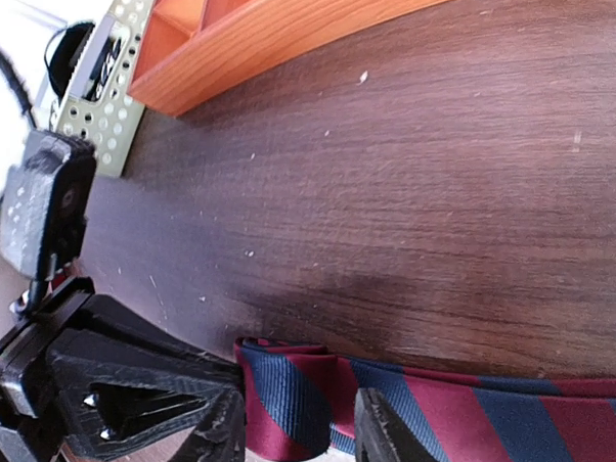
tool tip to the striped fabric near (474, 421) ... 6.9 cm.
